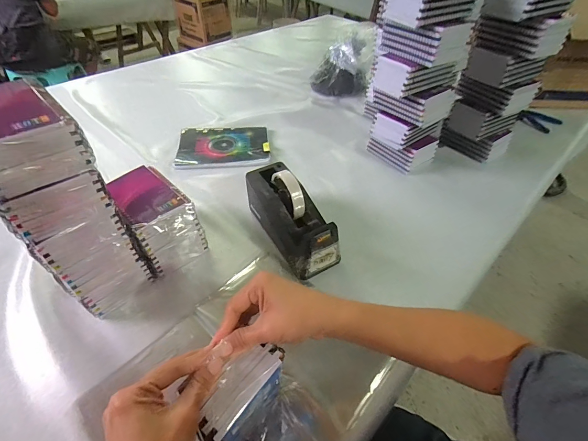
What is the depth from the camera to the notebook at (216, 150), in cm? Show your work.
Edges: (177, 148), (269, 144)
True span across the line of sight ≈ 22.9 cm
Apparent span = √((269 − 177)² + (148 − 144)²) = 92 px
Focal length ≈ 320 px
Depth = focal length × true span / apparent span = 320 × 22.9 / 92 = 79.7 cm
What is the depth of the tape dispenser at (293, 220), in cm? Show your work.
Edges: (258, 168), (328, 268)
True span across the line of sight ≈ 21.1 cm
Apparent span = √((328 − 258)² + (268 − 168)²) = 122 px
Depth = focal length × true span / apparent span = 320 × 21.1 / 122 = 55.3 cm
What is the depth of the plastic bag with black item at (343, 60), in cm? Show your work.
Edges: (361, 23), (361, 93)
True span across the line of sight ≈ 21.1 cm
Apparent span = 93 − 23 = 70 px
Depth = focal length × true span / apparent span = 320 × 21.1 / 70 = 96.5 cm
